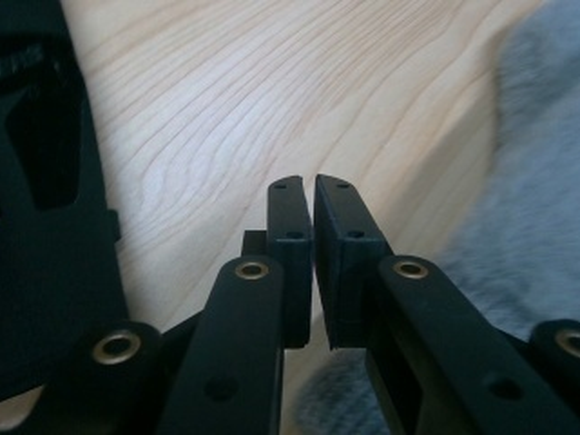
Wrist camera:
In this picture, how far from the camera is the spot at pixel (x=444, y=160)?
a. 16.4 cm b. 35.7 cm
a.

The spot at pixel (x=444, y=160) from the spot at pixel (x=425, y=145), distance?
1.0 cm

Depth reading at the spot at pixel (x=136, y=390)?
a. 11.4 cm b. 5.2 cm
b.

So is the spot at pixel (x=383, y=216) further from the camera than 8.2 cm, would you say?
a. No b. Yes
b.

